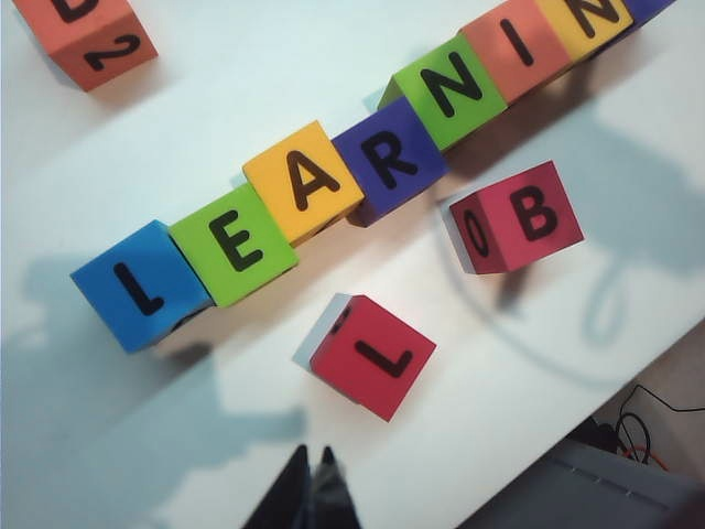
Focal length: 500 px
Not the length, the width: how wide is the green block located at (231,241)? 0.049 m wide.
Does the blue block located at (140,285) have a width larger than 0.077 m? No
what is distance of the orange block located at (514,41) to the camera Approximately 0.295 m.
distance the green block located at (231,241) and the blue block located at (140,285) It's about 0.051 m.
